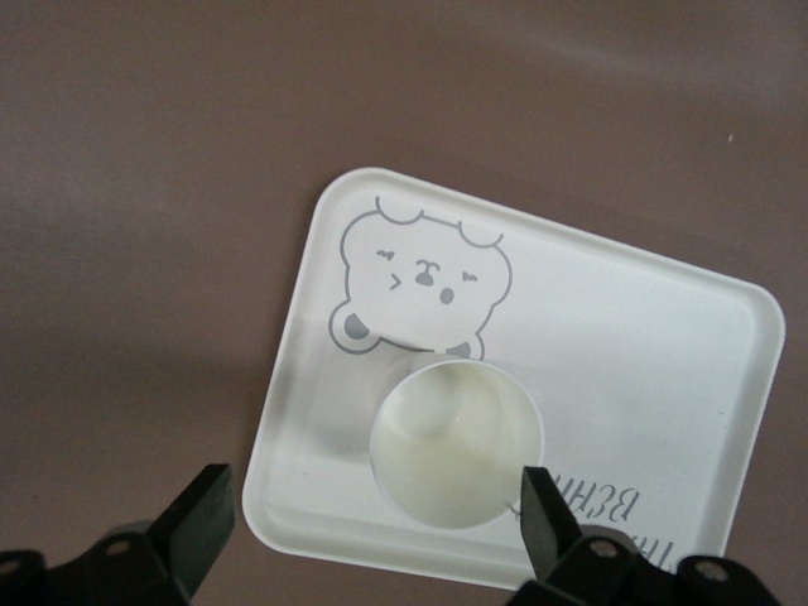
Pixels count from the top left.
From the wrist cam's viewpoint, getting the tool on the tray at 655,366 means going up.
The side of the gripper that the cup at 457,439 is on is the right.
Only counting the approach direction, the cup at 457,439 is forward of the fingertip plane by 0.123 m.
Counting only the direction the gripper points, the tray at 655,366 is ahead of the jaw tips by 0.151 m.
